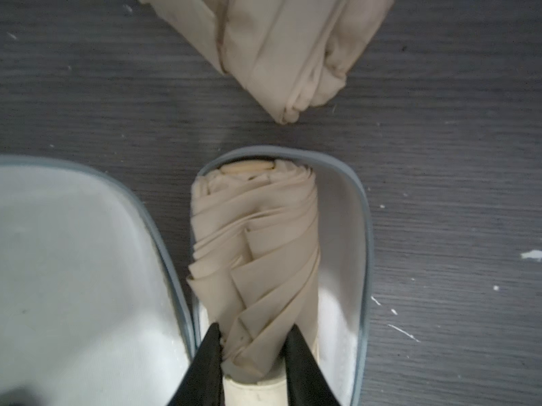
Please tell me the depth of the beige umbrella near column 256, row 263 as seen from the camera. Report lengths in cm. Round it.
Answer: The depth is 8 centimeters.
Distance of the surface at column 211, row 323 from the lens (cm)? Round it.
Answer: I'd say 8 centimeters.
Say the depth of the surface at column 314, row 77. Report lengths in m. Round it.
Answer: 0.07 meters, roughly.
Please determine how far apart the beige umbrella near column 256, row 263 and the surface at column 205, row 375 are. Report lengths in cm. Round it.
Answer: ~3 centimeters
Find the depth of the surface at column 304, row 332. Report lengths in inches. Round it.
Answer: 3 inches or so.
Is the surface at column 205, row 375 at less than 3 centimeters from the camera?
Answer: No.
